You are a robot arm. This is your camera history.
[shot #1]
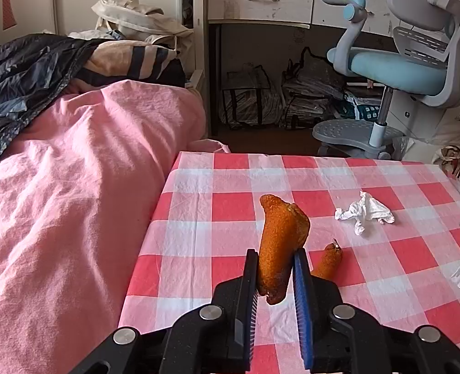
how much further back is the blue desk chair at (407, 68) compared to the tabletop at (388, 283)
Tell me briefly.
320 millimetres behind.
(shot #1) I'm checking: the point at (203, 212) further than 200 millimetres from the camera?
yes
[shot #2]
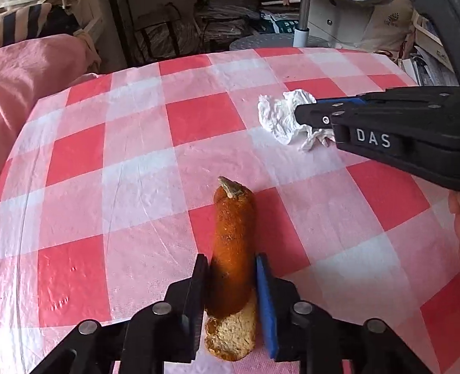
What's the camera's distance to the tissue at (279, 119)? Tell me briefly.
The camera is 172 millimetres from the tissue at (279, 119).
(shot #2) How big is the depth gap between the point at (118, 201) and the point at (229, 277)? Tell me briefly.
That's about 43 millimetres.
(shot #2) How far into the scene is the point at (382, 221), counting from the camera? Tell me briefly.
Somewhere near 134 millimetres.
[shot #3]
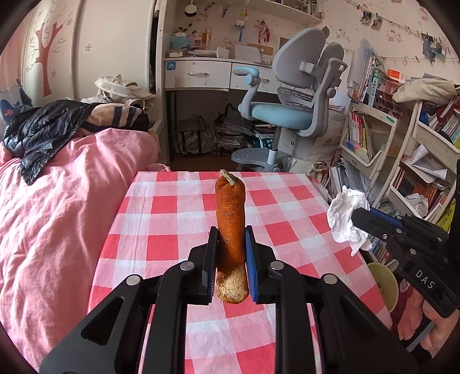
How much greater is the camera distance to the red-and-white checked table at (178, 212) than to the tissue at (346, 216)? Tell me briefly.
The gap is 212 millimetres.
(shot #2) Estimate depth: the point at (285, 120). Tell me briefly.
Estimated at 172 millimetres.
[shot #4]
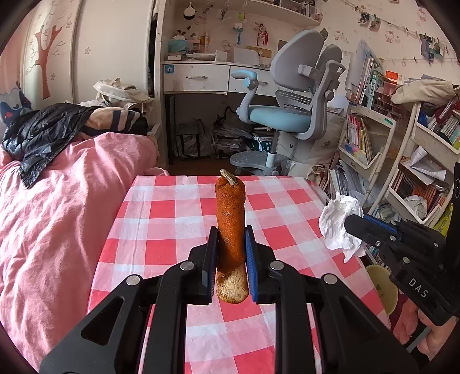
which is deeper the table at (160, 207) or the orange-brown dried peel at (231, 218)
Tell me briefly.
Probably the table.
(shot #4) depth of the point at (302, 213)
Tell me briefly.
It's 386 millimetres away.
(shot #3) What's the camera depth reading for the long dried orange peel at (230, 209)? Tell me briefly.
Roughly 119 millimetres from the viewpoint.
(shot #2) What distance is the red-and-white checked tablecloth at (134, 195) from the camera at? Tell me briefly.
I'd estimate 150 millimetres.
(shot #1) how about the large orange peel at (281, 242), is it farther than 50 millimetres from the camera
yes
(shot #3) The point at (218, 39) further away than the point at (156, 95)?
yes
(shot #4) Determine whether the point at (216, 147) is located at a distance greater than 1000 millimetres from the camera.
yes
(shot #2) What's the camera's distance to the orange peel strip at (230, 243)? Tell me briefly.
That's 114 millimetres.
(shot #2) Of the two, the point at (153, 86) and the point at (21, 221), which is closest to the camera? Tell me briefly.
The point at (21, 221) is nearer the lens.
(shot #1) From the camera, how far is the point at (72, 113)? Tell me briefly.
I'd estimate 464 millimetres.
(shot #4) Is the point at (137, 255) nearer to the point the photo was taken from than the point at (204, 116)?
yes
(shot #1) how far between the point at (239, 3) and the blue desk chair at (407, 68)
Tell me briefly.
Around 658 millimetres, point to point.
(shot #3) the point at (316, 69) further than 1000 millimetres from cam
no
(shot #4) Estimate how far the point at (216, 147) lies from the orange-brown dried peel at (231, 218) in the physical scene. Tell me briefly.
About 1365 millimetres apart.
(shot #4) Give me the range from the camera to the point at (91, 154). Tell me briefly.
411 millimetres.
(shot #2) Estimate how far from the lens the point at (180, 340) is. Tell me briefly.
I'd say 67 millimetres.
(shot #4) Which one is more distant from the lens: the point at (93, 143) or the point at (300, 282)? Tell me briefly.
It would be the point at (93, 143).
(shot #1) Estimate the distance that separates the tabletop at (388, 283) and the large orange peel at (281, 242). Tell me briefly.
~236 millimetres
